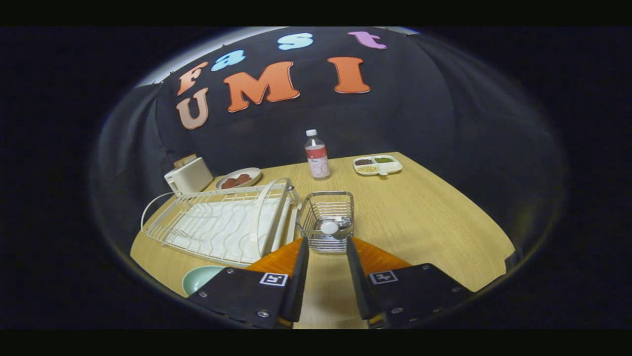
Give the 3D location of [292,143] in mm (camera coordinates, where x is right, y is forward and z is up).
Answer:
(-122, 663, 200)

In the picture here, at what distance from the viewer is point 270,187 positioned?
224 millimetres

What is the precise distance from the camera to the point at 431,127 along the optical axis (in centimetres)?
59.0

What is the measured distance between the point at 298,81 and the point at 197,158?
58.6cm

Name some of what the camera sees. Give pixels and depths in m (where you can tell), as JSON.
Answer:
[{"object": "cream plate", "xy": [227, 184], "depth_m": 0.551}, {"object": "pale green dish", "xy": [200, 278]}, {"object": "small wire basket", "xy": [328, 218]}, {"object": "red label", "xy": [316, 155], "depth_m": 0.453}, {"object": "white toaster", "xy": [189, 176], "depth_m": 0.502}, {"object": "white wire dish rack", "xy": [213, 224]}]

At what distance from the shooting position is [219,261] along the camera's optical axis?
22.5 cm

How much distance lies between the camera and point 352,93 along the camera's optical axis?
1.810ft

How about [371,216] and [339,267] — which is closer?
[339,267]

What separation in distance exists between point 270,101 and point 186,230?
0.624 meters

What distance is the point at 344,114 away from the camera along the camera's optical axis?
0.599m

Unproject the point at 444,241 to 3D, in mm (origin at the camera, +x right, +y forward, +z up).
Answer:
(210, 200, -110)

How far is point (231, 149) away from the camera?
67.2 cm

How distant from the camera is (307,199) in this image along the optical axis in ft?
0.813

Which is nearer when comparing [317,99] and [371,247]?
[371,247]

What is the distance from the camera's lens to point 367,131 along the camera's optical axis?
0.629 meters

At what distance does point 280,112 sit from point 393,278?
0.701 metres

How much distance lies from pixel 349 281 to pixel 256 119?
715 millimetres

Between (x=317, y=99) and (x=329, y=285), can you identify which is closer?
(x=329, y=285)
